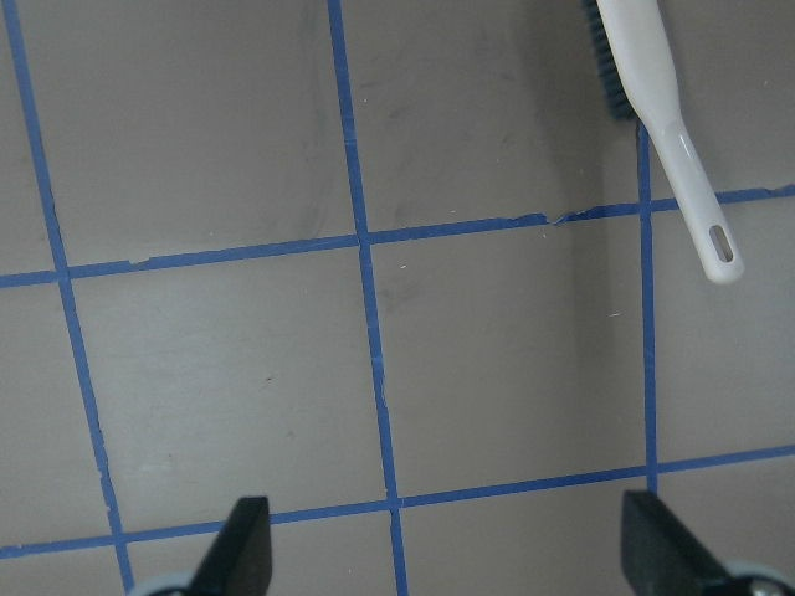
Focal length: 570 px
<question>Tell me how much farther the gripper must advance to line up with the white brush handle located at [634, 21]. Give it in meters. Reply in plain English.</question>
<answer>The fingertips would draw level with the white brush handle located at [634, 21] after a forward move of 0.266 meters.</answer>
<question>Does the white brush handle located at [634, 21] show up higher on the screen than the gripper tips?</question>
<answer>Yes.</answer>
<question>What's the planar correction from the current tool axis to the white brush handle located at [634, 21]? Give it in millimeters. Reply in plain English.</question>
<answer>In the gripper's frame, pointing the fingers straight at the white brush handle located at [634, 21] calls for a shift of 152 millimeters right and 230 millimeters up.</answer>
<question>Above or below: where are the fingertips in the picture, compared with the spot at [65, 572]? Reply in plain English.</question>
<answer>The fingertips appear above the spot at [65, 572] in the picture.</answer>
